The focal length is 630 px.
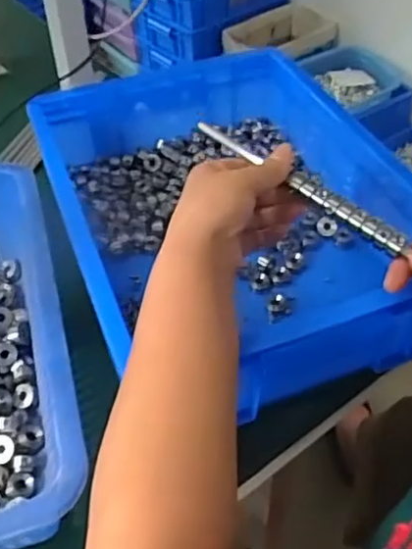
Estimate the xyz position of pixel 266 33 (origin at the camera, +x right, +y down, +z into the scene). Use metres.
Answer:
(0.187, -0.747, 1.923)

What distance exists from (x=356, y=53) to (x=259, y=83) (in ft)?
3.75

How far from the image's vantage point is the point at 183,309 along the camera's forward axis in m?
0.39

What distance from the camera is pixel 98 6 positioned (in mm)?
2217

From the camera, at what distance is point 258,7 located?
1859 mm

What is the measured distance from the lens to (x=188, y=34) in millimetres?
1825

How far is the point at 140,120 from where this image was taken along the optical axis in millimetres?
746

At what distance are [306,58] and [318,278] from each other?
1.29 meters

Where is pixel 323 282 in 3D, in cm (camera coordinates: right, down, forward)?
(11.5, 0.8, 61.7)

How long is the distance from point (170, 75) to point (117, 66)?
160.0cm

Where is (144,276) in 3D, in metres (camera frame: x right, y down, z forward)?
(-0.061, 0.002, 0.630)

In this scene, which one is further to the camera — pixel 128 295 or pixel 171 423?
pixel 128 295

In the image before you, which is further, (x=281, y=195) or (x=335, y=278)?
(x=335, y=278)

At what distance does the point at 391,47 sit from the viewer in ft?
6.18

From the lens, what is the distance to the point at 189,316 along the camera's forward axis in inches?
15.11

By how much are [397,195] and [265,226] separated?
151 mm

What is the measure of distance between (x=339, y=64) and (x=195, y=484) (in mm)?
1608

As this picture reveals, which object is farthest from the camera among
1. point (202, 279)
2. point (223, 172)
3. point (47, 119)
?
point (47, 119)

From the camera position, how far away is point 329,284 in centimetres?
61.3

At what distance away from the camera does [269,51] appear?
748 millimetres

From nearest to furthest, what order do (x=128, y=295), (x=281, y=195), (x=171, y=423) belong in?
1. (x=171, y=423)
2. (x=281, y=195)
3. (x=128, y=295)

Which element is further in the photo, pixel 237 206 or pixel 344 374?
pixel 344 374

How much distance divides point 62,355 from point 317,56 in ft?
5.06
